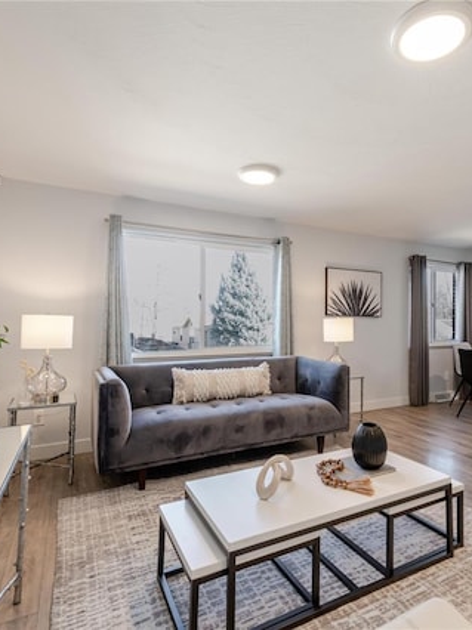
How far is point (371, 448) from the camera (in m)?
1.90
